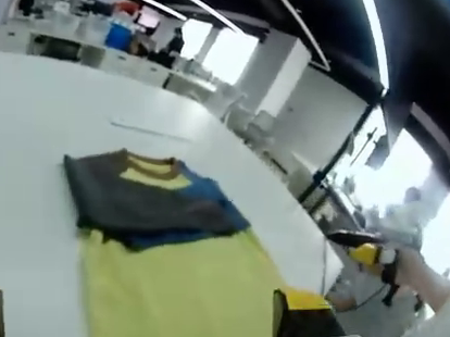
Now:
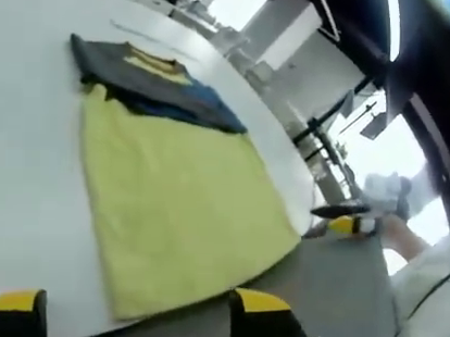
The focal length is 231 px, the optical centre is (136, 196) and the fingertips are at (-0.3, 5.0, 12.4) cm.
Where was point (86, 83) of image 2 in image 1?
[83, 227]
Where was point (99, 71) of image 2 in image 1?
[95, 210]
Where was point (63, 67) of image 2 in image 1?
[58, 199]
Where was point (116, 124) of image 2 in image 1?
[115, 269]
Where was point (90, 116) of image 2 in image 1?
[89, 267]
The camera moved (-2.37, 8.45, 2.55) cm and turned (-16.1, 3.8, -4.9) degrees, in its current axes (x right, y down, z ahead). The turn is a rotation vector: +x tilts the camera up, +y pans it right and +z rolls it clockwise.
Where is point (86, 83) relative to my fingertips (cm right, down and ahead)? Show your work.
Same point in image 1: (83, 227)
Lens distortion: too large to triangulate
Estimated depth ≈ 24.5 cm
Right of the camera ≈ -5.9 cm
Down from the camera ≈ -13.3 cm
From the fingertips = (right, down, depth) − fingertips = (-5.9, -13.3, 24.5) − (-0.3, 5.0, 12.4) = (-5.6, -18.3, 12.1) cm
Between the fingers? no
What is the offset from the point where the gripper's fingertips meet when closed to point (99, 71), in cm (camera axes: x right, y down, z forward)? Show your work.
Same point in image 1: (95, 210)
Lens distortion: too large to triangulate
Estimated depth ≈ 24.8 cm
Right of the camera ≈ -4.5 cm
Down from the camera ≈ -15.1 cm
From the fingertips = (right, down, depth) − fingertips = (-4.5, -15.1, 24.8) − (-0.3, 5.0, 12.4) = (-4.2, -20.1, 12.4) cm
Between the fingers? no
